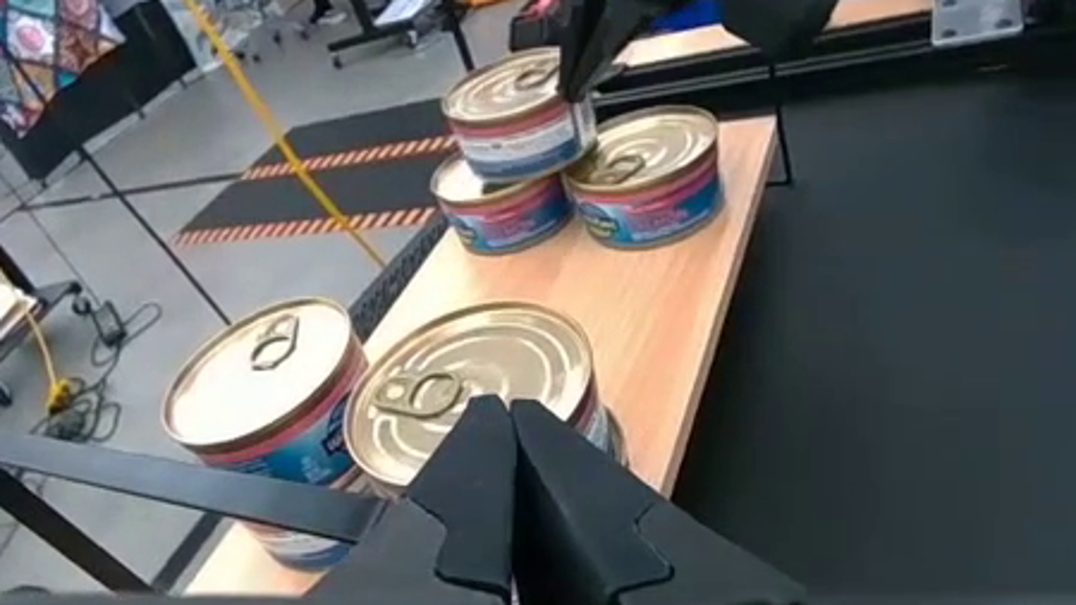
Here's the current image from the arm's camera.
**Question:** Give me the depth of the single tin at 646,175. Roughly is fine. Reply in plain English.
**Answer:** Seen from the camera, the single tin at 646,175 lies at a depth of 41 centimetres.

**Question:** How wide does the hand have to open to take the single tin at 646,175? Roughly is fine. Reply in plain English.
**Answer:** The single tin at 646,175 is roughly 8 centimetres across.

